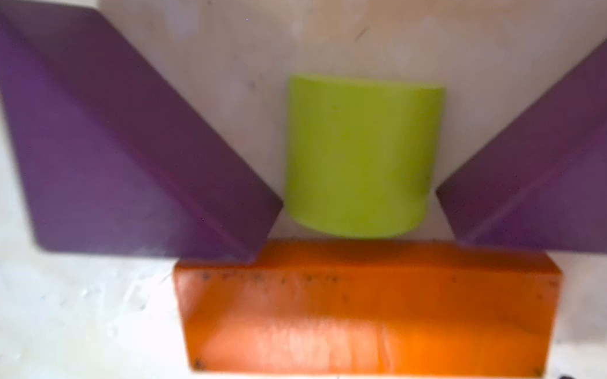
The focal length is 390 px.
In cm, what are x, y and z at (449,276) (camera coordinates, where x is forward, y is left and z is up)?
(8.7, -3.4, -1.9)

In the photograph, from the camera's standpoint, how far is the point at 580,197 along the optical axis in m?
0.06

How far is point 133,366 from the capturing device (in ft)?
0.41

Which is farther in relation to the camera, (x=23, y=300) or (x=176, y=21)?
(x=23, y=300)

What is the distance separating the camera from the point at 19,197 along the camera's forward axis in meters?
0.11

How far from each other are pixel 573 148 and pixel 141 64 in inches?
3.53

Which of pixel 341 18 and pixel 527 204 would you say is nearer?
pixel 527 204

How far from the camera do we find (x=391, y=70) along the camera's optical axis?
0.09 meters

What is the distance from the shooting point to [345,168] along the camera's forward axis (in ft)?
0.26

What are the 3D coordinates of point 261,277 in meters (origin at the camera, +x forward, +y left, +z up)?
(0.093, 0.009, -0.019)

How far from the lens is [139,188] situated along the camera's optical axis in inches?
2.89

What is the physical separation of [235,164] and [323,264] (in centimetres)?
3.1

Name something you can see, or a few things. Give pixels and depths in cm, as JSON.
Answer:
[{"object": "lime stub", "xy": [361, 154], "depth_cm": 7.9}, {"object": "short orange block", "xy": [367, 311], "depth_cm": 9.2}]

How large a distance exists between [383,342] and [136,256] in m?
0.06

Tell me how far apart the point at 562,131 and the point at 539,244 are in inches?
0.80

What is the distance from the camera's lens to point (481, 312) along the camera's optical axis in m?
0.09

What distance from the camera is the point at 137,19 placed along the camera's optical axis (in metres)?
0.10

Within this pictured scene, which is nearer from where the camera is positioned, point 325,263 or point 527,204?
point 527,204
